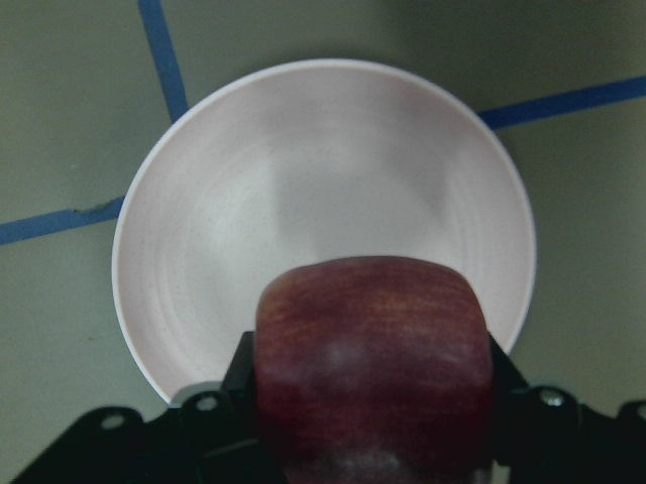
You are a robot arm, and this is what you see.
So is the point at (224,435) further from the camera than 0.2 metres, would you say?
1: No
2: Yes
1
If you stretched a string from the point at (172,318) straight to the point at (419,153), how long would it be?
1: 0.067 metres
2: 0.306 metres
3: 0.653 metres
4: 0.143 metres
4
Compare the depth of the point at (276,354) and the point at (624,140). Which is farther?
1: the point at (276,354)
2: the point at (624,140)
2
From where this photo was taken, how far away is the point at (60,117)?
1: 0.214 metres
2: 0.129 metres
1
